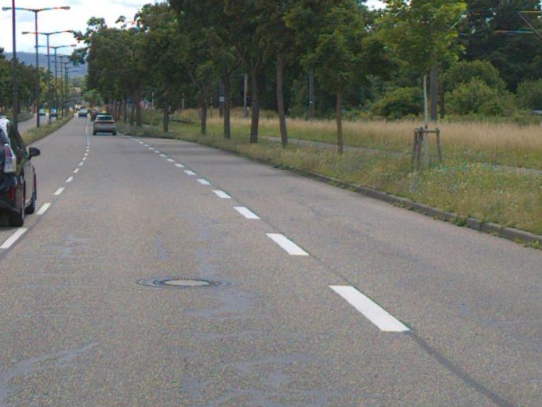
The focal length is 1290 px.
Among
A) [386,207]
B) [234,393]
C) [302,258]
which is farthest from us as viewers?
[386,207]

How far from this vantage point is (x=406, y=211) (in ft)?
78.7

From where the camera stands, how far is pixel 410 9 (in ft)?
104

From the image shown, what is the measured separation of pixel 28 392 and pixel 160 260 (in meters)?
7.53

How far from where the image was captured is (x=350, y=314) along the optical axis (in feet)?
35.9

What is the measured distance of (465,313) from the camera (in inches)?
445

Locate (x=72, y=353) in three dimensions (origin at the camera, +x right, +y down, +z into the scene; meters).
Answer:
(-1.35, 0.97, 8.76)

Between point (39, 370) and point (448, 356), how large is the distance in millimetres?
2849

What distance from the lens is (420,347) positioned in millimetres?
9474

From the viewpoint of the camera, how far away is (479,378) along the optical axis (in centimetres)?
833

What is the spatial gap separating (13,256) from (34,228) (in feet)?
12.2

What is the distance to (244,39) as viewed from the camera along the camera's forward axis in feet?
209

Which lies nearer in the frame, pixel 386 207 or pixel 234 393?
pixel 234 393

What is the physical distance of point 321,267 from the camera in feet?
48.1

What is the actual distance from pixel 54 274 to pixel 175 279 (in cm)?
129

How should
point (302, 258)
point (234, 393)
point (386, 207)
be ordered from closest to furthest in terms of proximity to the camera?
point (234, 393)
point (302, 258)
point (386, 207)

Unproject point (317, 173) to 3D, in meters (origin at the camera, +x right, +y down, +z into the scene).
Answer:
(1.35, -0.84, 37.90)

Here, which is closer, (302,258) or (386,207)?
(302,258)

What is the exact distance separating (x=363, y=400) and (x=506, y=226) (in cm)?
1257

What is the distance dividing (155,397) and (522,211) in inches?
534

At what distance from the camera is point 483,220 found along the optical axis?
2081 cm

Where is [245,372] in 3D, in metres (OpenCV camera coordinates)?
(-0.16, 1.02, 8.26)
